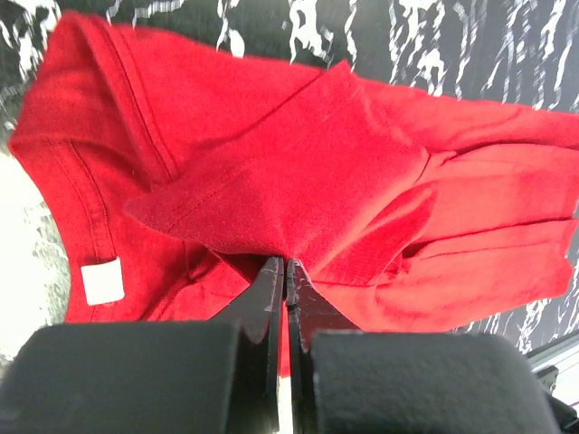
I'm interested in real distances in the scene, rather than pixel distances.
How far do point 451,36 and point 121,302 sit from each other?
34.3 cm

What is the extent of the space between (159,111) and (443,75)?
0.834 ft

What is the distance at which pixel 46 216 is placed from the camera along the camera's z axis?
0.192 m

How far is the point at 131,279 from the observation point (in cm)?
21.7

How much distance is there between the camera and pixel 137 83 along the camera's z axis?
189mm

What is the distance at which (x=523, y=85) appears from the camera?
383mm

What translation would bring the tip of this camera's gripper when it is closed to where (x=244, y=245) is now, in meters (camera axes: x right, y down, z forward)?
(-0.020, -0.007, 0.021)

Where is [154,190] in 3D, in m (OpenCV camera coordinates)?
(-0.079, -0.017, 0.202)

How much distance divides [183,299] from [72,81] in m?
0.136

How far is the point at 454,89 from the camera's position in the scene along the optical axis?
330mm

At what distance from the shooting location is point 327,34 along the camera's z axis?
0.251 m

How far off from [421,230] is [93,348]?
0.322 meters

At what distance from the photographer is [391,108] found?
0.945 feet

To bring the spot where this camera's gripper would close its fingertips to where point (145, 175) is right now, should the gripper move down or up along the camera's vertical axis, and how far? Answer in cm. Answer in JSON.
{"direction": "up", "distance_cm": 4.5}

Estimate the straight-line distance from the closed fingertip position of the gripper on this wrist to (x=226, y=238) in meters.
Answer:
0.041

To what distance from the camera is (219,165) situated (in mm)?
208

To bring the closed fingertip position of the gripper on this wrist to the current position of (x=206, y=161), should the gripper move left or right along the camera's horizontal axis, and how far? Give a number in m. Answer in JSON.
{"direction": "left", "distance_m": 0.048}

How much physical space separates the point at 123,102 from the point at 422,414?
20.2cm

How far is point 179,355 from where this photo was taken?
0.107 feet

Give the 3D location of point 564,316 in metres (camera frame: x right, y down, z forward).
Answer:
(0.469, 0.164, 0.598)

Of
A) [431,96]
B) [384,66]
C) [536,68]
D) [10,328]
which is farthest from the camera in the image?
[536,68]

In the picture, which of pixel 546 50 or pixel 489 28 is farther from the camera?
pixel 546 50

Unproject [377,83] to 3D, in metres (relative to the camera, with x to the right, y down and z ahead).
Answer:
(0.069, -0.109, 0.280)

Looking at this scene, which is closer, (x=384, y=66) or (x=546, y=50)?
(x=384, y=66)

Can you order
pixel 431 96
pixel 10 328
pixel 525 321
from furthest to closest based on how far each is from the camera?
pixel 525 321
pixel 431 96
pixel 10 328

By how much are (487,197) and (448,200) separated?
0.231ft

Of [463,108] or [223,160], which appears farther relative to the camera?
[463,108]
